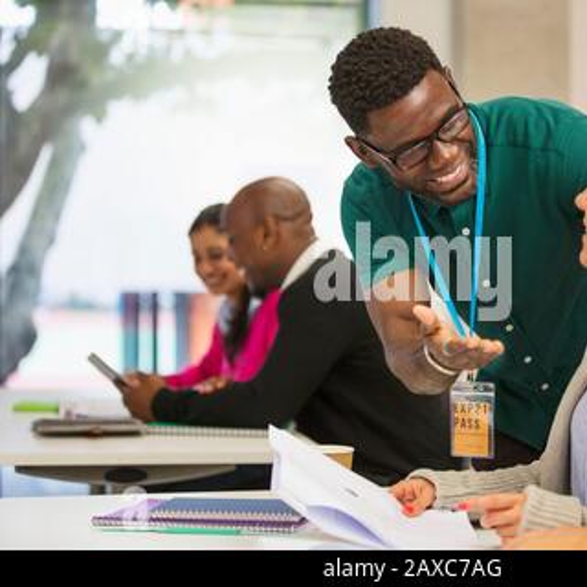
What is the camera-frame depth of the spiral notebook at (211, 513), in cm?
188.1
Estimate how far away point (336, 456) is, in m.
2.32
